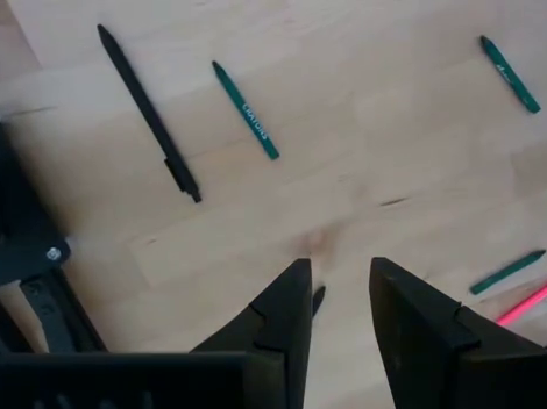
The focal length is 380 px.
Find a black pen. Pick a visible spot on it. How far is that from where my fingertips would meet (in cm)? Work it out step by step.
Where the fingertips would meet: pixel (338, 279), depth ≈ 11.0 cm
Black pen: pixel (175, 160), depth ≈ 30.3 cm
Forward = object depth - fingertip depth = 30.3 - 11.0 = 19.3 cm
Right of the fingertips ≈ -11.4 cm
Down from the fingertips ≈ -6.1 cm
Distance = sqrt(forward^2 + right^2 + down^2) = sqrt(19.3^2 + (-11.4)^2 + (-6.1)^2) = 23.2 cm
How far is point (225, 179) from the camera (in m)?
0.318
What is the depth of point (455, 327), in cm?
6.5
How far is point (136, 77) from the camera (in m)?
0.286
